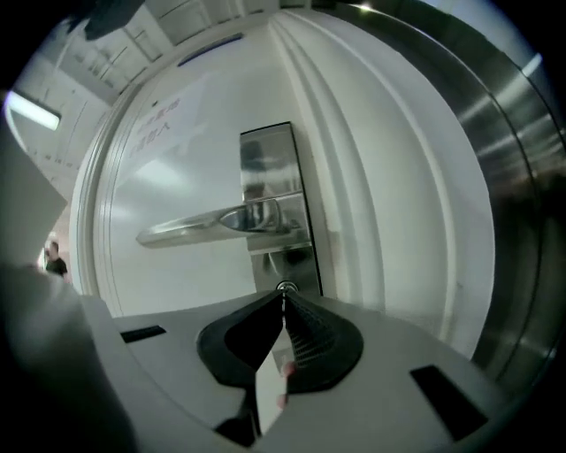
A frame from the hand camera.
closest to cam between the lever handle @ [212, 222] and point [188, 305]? the lever handle @ [212, 222]
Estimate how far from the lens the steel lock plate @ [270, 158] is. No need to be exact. around 142mm
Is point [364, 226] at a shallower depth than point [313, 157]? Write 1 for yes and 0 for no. 1
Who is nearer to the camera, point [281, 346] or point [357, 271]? point [357, 271]
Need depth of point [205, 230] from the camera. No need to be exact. around 81mm
